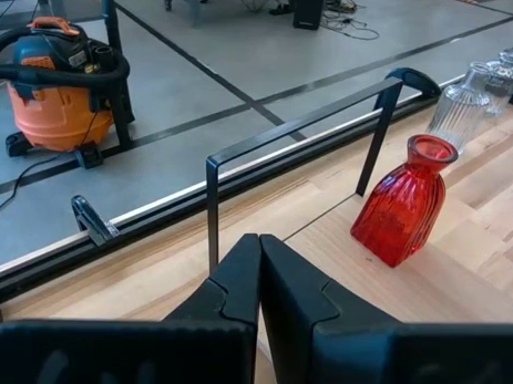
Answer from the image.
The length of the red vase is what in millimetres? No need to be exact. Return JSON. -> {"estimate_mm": 116}
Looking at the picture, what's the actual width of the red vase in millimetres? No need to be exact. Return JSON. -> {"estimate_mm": 54}
